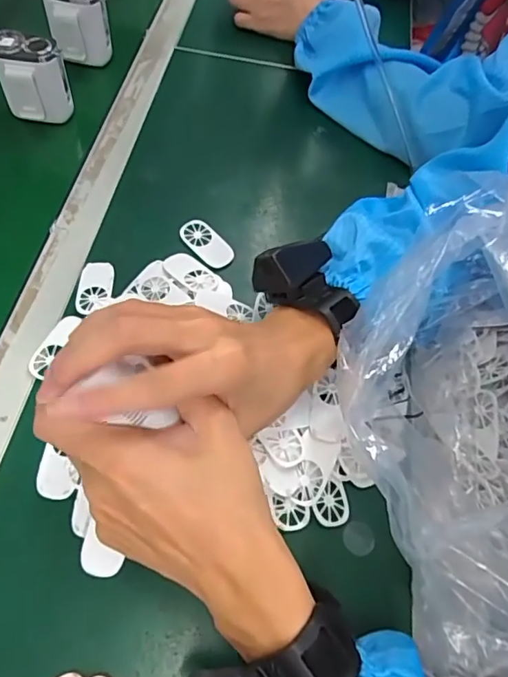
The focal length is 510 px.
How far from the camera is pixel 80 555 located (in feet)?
1.136

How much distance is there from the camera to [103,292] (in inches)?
16.95

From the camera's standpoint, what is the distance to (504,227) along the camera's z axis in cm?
30.6

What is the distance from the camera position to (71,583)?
1.116 feet

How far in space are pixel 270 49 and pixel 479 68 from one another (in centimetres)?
26.7

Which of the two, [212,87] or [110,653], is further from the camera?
[212,87]

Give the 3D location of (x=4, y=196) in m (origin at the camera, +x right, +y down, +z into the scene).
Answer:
(-0.267, -0.152, 0.517)

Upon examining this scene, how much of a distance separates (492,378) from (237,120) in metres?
0.387

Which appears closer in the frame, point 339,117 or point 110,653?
point 110,653

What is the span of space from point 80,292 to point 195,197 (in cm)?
15.0

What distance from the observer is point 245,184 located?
522 mm

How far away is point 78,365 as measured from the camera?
253mm

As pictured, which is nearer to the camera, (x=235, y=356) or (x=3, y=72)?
(x=235, y=356)

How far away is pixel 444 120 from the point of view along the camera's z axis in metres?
0.500

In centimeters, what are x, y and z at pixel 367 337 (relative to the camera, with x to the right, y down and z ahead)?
(6.3, -0.2, 29.1)

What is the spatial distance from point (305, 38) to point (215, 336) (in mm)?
484

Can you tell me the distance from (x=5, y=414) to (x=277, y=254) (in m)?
0.235

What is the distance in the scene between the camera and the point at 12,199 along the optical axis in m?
0.521

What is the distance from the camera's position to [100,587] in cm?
34.1

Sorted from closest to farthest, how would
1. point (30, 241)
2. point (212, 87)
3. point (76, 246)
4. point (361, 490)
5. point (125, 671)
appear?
point (125, 671) < point (361, 490) < point (76, 246) < point (30, 241) < point (212, 87)

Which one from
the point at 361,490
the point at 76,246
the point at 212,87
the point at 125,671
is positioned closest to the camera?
the point at 125,671

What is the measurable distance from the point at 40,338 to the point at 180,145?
0.261m

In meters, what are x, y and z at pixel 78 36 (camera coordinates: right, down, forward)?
(-0.200, -0.346, 0.542)
